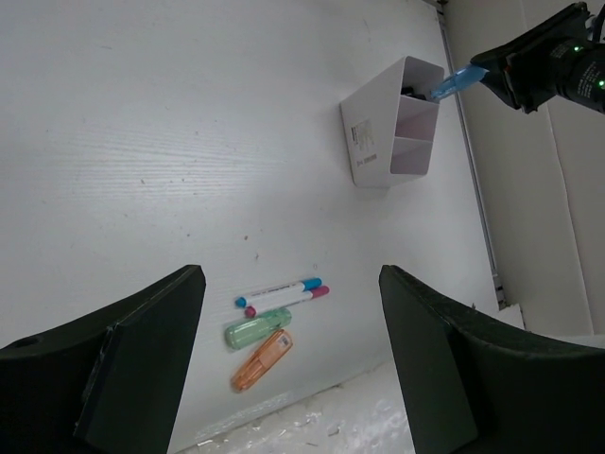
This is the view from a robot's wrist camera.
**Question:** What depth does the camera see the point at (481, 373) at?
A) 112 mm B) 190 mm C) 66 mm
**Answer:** C

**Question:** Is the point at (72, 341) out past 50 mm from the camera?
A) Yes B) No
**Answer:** A

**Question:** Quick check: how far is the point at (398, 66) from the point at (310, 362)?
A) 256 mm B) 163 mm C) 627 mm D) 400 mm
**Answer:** D

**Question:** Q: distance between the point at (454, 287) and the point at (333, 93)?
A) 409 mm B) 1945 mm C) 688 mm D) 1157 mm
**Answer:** A

